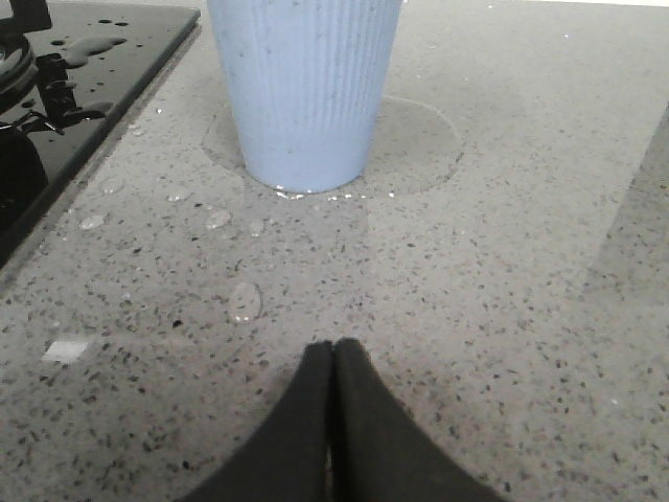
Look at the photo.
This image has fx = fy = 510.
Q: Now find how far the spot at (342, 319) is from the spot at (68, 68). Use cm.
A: 24.6 cm
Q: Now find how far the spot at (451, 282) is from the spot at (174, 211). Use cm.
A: 11.4 cm
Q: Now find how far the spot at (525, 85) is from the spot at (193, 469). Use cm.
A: 30.4 cm
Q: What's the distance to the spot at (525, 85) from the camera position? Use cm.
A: 33.4 cm
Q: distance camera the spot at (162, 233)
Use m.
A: 0.198 m
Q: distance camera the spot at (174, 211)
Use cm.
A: 21.0 cm
